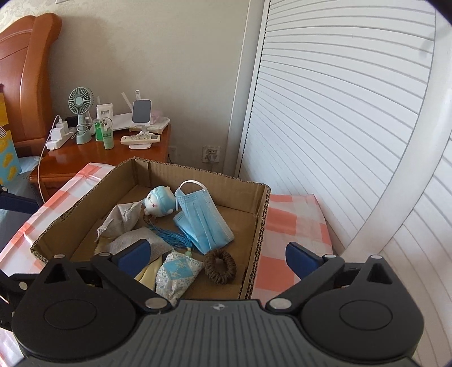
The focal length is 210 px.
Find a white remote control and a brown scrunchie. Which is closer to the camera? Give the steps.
White remote control: at (148, 138), depth ~ 65.7 cm
Brown scrunchie: at (226, 277), depth ~ 23.7 cm
Comparison: 23.7 < 65.7
Closer: brown scrunchie
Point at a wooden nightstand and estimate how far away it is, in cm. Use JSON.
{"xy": [62, 163], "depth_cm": 54.5}
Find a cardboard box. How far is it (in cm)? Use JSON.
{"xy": [242, 201], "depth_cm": 35.9}
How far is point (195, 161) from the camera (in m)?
1.053
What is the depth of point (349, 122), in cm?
32.2
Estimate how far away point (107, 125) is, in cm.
58.7
